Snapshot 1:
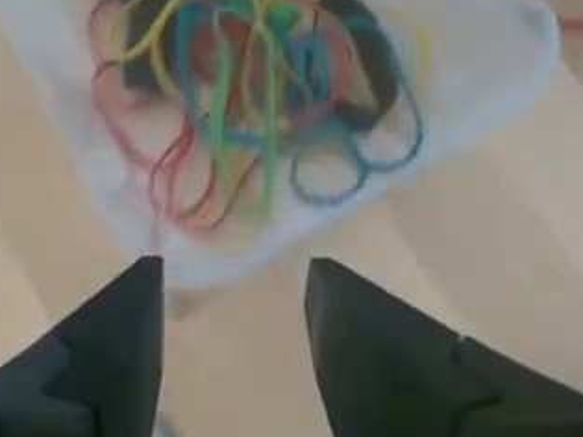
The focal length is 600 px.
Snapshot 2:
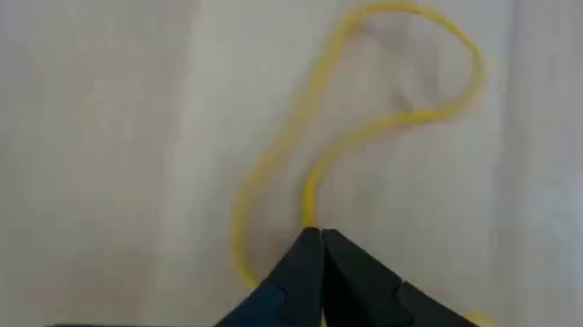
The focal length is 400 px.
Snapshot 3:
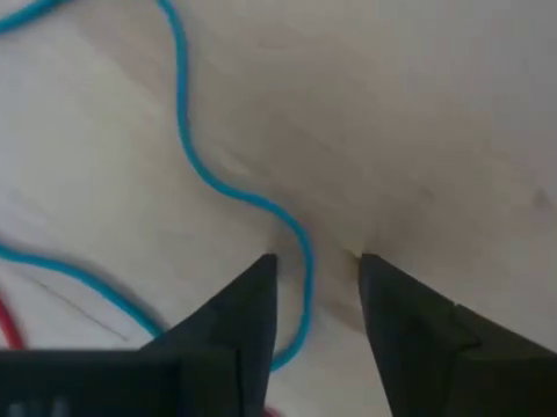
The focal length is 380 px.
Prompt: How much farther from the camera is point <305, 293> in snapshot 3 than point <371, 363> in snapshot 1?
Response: 1.0 inches

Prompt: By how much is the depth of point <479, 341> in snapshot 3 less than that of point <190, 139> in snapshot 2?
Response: 2.0 inches

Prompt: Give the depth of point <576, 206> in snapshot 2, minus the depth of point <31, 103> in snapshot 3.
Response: 0.8 inches

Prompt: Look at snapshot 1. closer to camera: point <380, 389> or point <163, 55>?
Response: point <380, 389>

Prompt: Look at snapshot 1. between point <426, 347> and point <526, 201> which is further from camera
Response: point <526, 201>

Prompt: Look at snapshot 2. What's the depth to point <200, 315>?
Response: 4.0 inches

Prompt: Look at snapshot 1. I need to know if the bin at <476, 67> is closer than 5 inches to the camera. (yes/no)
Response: no

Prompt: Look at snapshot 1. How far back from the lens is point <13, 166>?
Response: 9.9 inches

